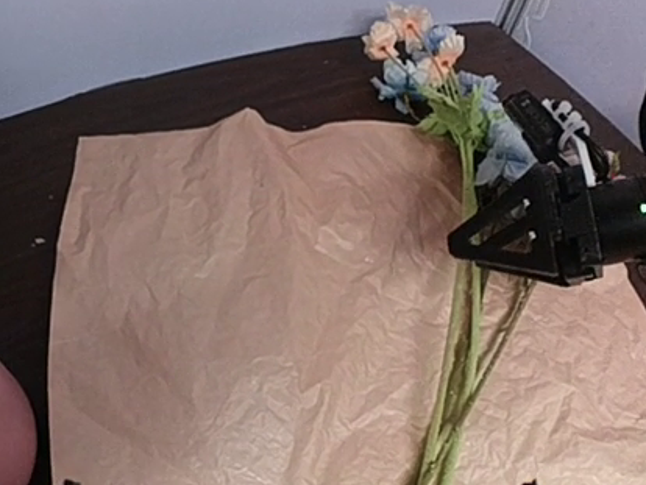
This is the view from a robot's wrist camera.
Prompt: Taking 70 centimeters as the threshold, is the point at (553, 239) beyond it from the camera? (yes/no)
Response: no

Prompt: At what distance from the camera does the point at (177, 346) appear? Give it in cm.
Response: 32.8

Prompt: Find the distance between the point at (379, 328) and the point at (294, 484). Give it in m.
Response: 0.132

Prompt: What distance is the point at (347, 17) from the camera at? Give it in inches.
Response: 25.4

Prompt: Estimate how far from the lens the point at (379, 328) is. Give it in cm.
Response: 38.4

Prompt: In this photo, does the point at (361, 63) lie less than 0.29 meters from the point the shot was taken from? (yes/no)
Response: no

